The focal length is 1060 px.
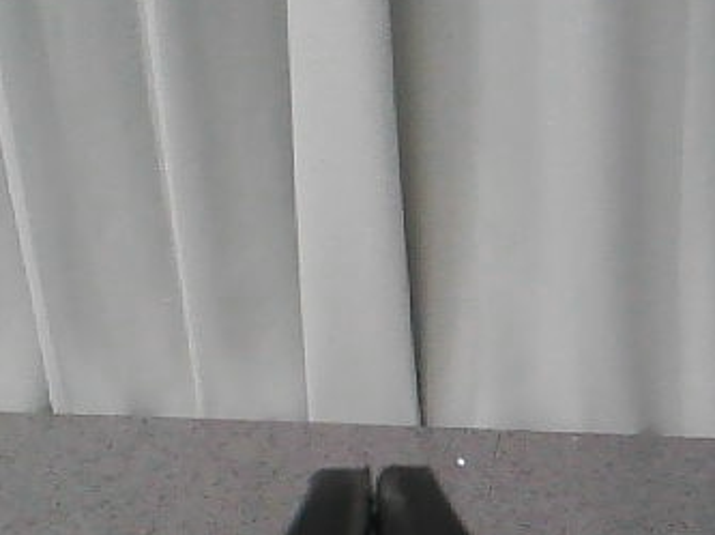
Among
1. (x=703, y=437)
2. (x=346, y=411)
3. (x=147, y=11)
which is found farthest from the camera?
(x=346, y=411)

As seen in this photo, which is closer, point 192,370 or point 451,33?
point 451,33

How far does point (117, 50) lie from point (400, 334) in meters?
0.300

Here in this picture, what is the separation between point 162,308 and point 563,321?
1.062ft

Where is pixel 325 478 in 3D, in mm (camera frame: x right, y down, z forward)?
(-3, 22, 111)

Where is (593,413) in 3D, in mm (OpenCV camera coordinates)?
(183, 113, 814)

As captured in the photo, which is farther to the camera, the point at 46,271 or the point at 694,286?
the point at 46,271

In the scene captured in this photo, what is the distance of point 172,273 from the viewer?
0.857 metres

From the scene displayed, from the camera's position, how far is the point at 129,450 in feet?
2.757

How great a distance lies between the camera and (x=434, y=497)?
107 mm

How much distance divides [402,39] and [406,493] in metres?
0.682

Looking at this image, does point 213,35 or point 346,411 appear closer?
point 213,35

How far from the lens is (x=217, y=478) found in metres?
0.793

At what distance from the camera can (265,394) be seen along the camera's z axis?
34.19 inches

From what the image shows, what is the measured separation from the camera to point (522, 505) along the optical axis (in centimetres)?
72.7

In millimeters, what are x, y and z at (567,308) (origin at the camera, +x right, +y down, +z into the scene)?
(159, 31, 795)

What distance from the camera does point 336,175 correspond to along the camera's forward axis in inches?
30.51

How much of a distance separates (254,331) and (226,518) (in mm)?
165

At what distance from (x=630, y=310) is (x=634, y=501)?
0.143 meters

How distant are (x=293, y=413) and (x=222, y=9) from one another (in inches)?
12.89

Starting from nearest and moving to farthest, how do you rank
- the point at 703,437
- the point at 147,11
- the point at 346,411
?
the point at 147,11 < the point at 703,437 < the point at 346,411

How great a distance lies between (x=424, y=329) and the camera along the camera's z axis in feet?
2.716

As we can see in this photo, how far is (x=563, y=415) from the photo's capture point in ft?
2.694
